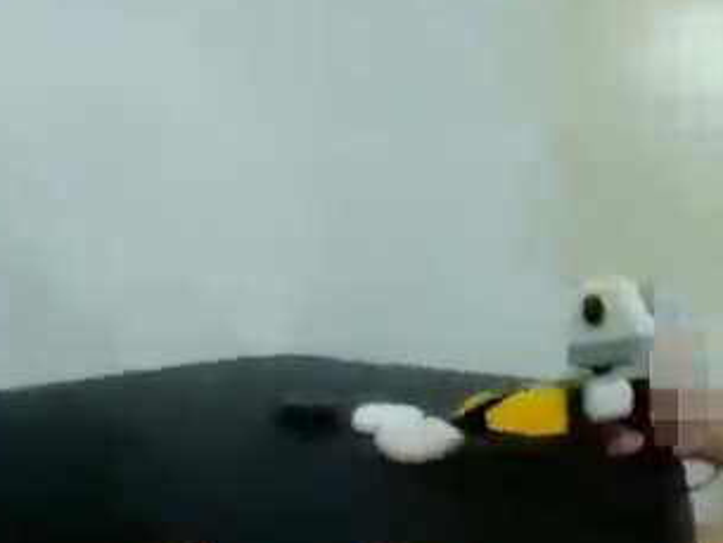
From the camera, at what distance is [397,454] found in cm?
32.1

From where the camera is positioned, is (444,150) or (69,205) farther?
(444,150)

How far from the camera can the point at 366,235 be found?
0.851 metres

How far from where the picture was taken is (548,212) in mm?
721

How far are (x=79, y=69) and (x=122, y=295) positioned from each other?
334 mm

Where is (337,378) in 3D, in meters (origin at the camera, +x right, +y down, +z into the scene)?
(-0.030, 0.139, 0.646)

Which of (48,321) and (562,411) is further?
(48,321)

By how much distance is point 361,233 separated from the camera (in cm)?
85.6

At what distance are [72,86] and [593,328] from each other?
0.670 meters

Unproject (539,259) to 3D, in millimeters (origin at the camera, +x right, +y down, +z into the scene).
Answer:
(270, -22, 728)

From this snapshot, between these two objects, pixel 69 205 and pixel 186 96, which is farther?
pixel 186 96

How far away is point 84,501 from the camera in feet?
0.734

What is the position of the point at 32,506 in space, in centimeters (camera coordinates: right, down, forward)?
(-17.7, 12.5, 20.7)

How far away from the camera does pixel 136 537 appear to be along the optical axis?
0.622ft

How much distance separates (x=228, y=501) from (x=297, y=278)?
0.679 m

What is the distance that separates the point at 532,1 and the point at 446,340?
0.582m

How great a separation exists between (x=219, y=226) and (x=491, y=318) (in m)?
0.468

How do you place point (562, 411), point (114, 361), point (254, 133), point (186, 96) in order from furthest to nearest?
point (254, 133) > point (186, 96) > point (114, 361) > point (562, 411)

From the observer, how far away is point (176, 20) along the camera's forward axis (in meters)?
0.719

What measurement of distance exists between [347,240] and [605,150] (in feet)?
1.495

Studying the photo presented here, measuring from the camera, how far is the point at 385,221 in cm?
83.6

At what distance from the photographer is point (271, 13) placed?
2.995 feet

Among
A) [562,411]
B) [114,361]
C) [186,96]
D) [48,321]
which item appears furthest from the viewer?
[186,96]
